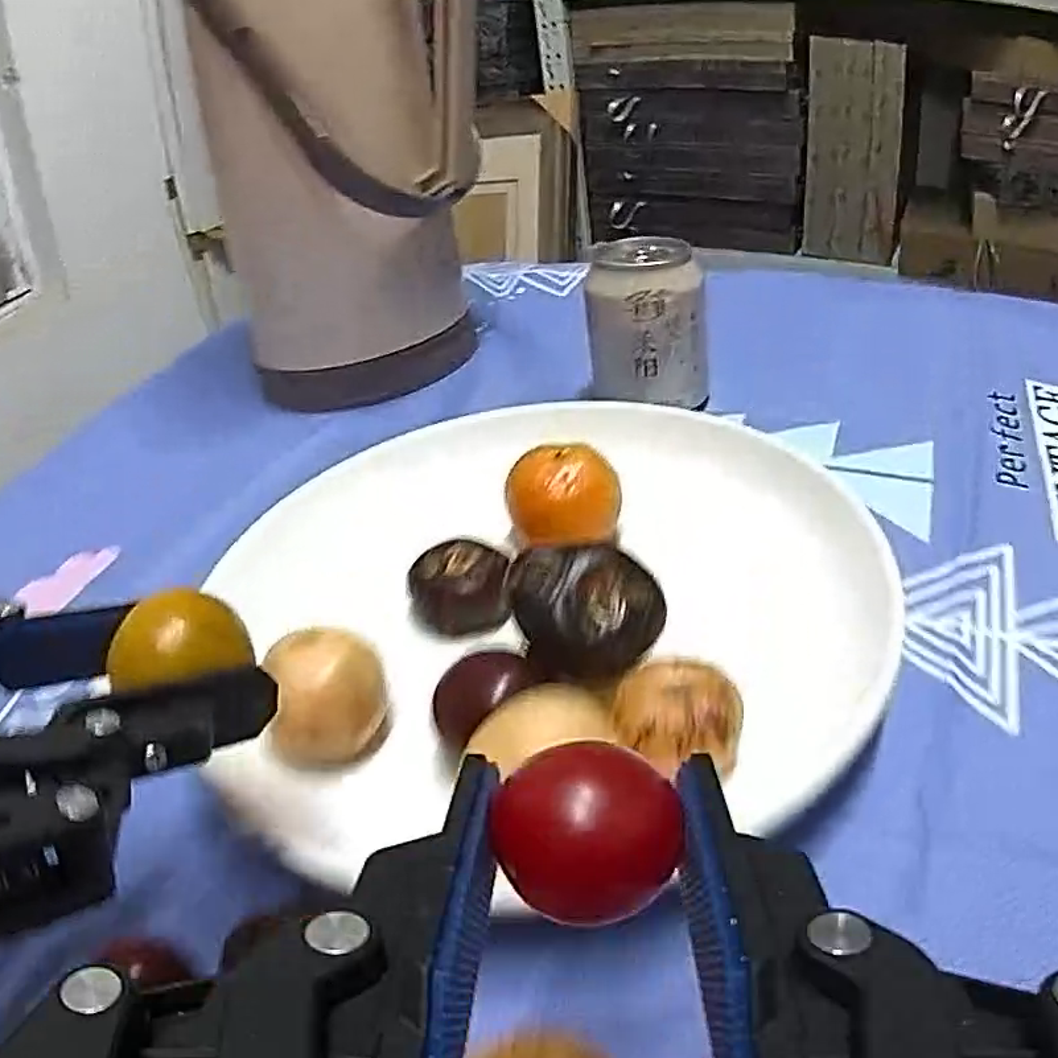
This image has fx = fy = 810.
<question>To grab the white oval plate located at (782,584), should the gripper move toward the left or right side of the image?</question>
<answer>right</answer>
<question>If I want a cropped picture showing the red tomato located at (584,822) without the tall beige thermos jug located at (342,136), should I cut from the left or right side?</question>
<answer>left</answer>
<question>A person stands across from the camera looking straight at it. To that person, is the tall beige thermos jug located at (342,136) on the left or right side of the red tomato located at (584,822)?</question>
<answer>right</answer>
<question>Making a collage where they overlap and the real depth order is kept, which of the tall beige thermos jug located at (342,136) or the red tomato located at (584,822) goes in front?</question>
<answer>the red tomato</answer>
